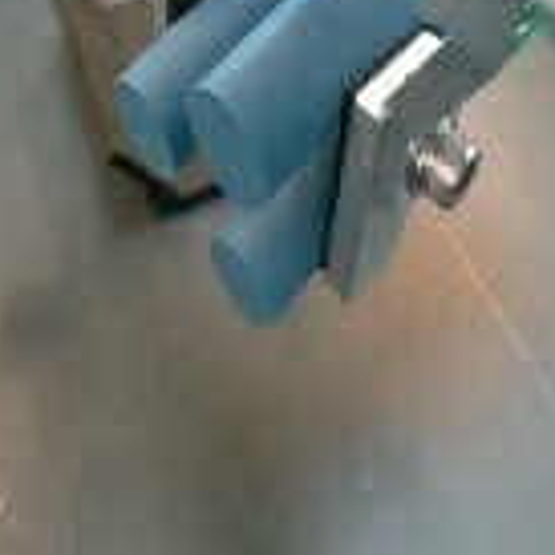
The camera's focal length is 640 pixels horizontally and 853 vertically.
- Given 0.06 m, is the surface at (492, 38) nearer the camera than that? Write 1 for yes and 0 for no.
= 0
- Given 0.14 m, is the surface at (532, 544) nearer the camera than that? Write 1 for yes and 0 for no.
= 0
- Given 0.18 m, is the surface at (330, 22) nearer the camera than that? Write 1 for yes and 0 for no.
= 1
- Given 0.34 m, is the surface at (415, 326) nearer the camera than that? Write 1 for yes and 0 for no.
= 1
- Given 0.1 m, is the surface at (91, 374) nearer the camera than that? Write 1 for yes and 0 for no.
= 0
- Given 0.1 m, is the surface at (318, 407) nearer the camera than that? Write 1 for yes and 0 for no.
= 0
